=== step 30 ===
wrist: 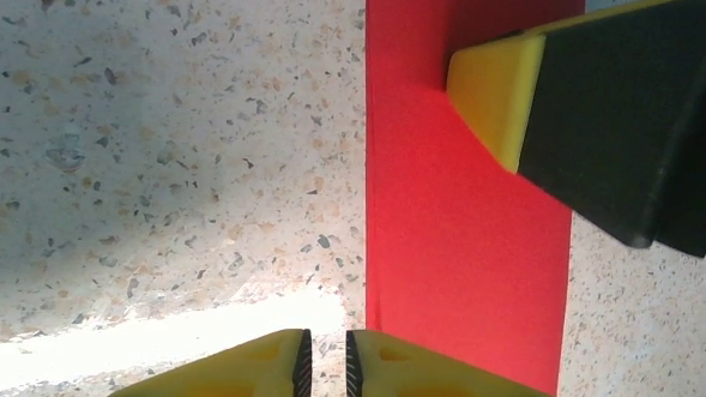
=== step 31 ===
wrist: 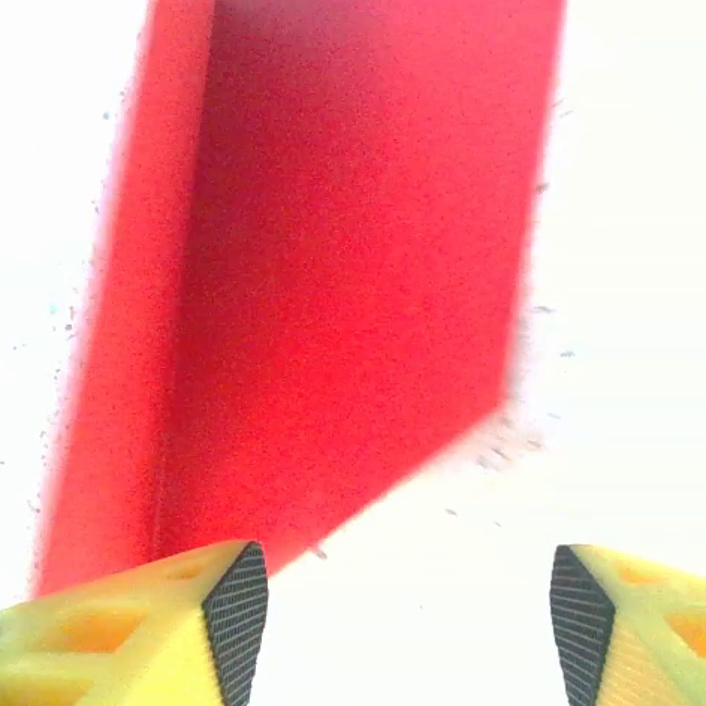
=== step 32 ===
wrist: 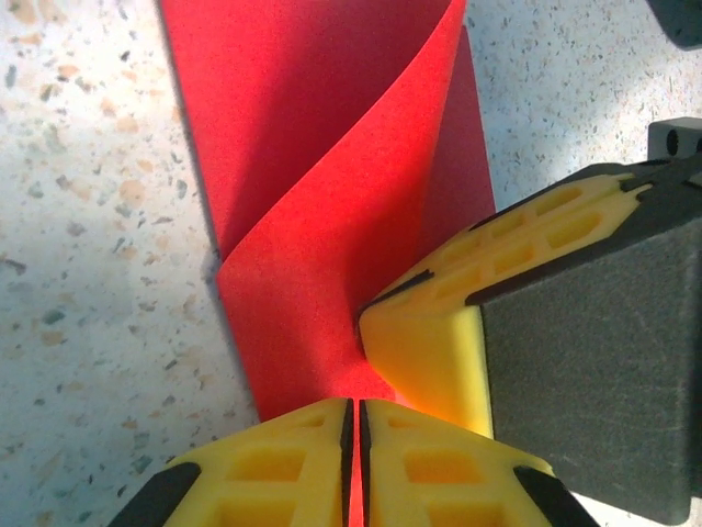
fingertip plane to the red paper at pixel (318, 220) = 1.0 inches
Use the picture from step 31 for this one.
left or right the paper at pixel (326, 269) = left
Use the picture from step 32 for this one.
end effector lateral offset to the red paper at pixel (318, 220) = 0.4 inches to the left
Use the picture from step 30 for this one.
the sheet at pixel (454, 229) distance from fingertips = 3.3 inches
